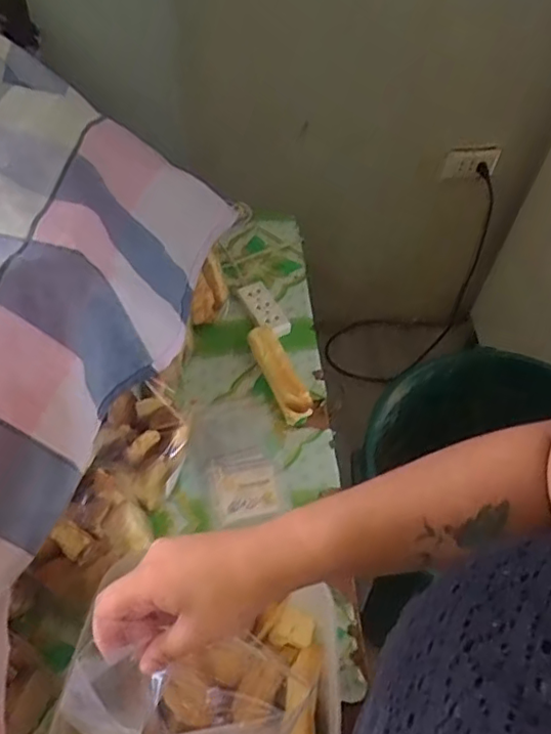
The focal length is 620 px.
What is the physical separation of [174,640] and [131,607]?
0.101 feet

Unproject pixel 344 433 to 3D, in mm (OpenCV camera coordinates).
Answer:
(160, 155, 1438)

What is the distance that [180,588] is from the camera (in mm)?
348

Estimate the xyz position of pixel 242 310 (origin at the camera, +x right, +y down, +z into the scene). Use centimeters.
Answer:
(-5.1, -8.6, 95.1)

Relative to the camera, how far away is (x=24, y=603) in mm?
659

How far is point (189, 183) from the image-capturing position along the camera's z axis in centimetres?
75.7

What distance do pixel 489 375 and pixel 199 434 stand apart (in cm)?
51.5

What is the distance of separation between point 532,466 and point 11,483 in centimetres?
38.5

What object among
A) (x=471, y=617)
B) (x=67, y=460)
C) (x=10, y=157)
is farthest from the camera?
(x=10, y=157)

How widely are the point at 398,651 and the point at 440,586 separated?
35mm

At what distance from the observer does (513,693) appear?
0.213 m

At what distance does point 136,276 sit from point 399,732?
0.477 meters

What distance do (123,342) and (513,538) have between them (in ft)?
1.264

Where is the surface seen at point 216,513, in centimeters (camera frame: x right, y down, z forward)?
(-7.5, 18.6, 78.8)

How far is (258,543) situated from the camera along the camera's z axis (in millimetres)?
357

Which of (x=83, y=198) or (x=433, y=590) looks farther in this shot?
(x=83, y=198)

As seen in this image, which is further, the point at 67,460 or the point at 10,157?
the point at 10,157

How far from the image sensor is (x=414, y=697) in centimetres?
24.9

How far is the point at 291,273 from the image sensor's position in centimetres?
98.7

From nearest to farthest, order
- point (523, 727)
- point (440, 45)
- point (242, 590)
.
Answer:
point (523, 727) < point (242, 590) < point (440, 45)

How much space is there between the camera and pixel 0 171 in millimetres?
563

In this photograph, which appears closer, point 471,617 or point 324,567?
point 471,617

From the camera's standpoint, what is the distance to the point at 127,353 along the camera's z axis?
1.981ft
